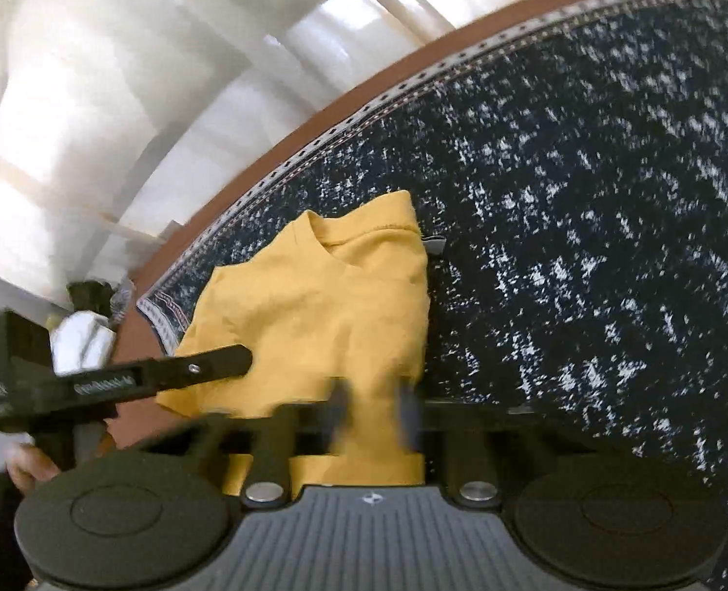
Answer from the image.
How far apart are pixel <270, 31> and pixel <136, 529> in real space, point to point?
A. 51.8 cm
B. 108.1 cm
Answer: A
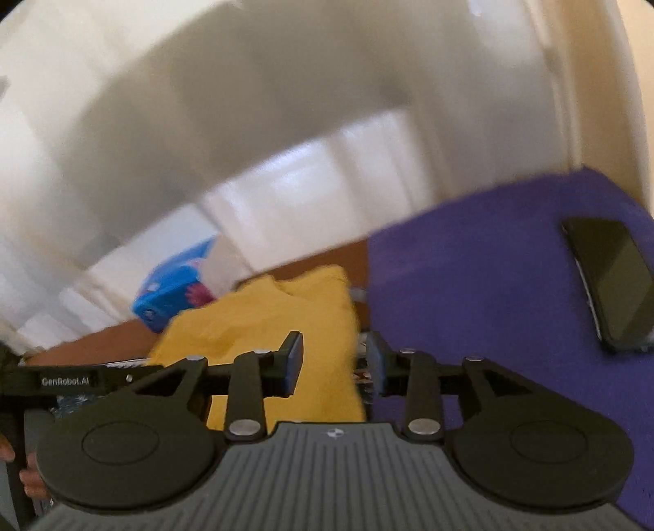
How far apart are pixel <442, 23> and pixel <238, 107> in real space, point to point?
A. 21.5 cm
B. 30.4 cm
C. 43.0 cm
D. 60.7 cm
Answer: A
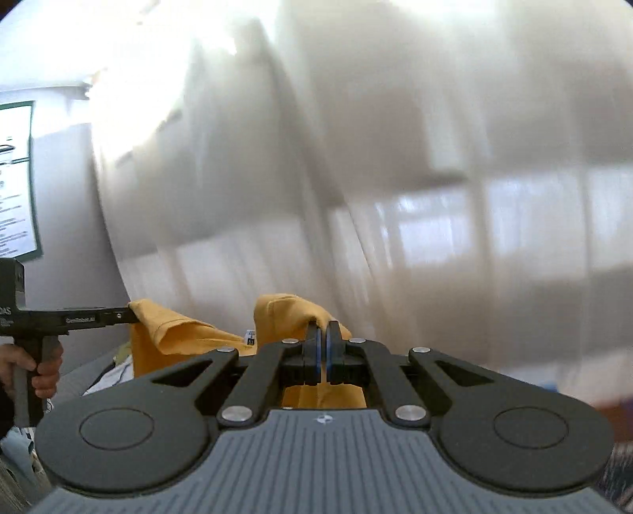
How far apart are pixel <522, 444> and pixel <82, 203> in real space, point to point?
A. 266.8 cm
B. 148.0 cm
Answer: B
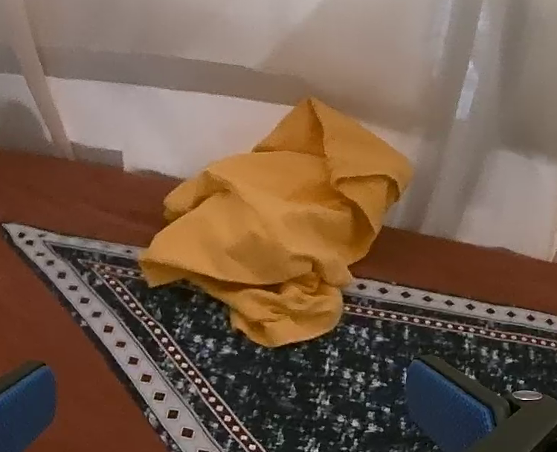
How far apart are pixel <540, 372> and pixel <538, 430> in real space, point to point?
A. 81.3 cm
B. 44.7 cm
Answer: B
